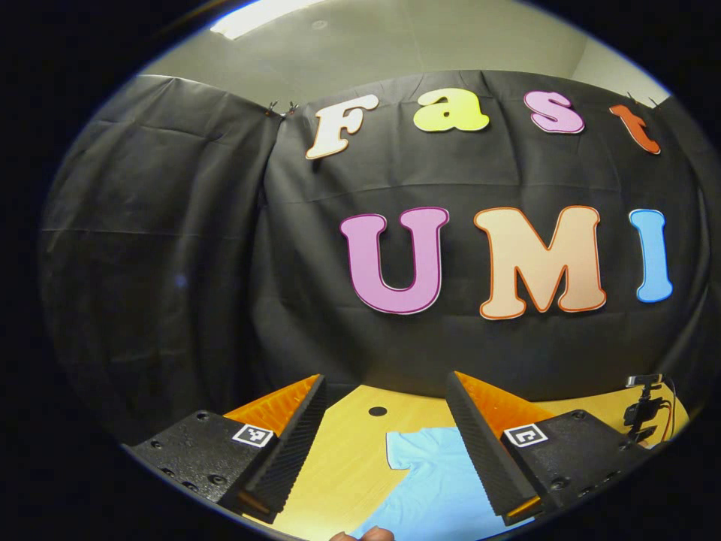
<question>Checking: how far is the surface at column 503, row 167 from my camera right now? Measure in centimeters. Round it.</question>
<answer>50 cm</answer>
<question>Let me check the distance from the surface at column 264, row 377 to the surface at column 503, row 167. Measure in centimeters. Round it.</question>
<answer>112 cm</answer>
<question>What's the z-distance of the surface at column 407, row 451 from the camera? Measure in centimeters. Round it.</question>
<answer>38 cm</answer>
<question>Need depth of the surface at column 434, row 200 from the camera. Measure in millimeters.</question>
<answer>573 mm</answer>
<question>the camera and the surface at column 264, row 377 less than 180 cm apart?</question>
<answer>Yes</answer>
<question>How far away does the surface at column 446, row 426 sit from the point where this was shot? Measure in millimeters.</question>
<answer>454 mm</answer>
